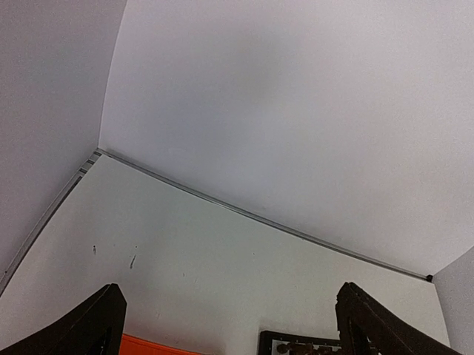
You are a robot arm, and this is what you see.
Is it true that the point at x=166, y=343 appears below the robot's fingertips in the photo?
yes
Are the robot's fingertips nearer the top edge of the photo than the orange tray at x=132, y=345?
yes
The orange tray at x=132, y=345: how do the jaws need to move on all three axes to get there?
12.7cm to the left / 22.6cm down / 7.7cm forward
